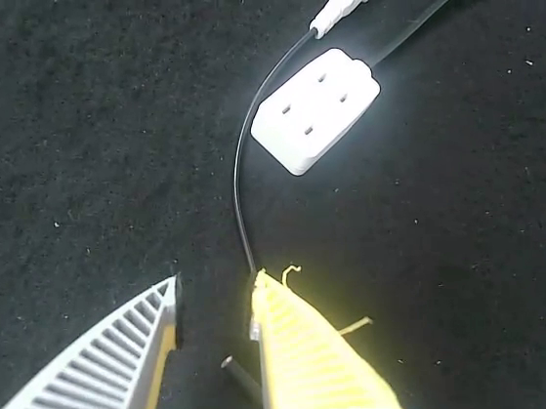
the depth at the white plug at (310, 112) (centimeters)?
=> 17
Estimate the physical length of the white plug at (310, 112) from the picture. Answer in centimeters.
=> 5
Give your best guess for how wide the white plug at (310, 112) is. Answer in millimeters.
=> 30
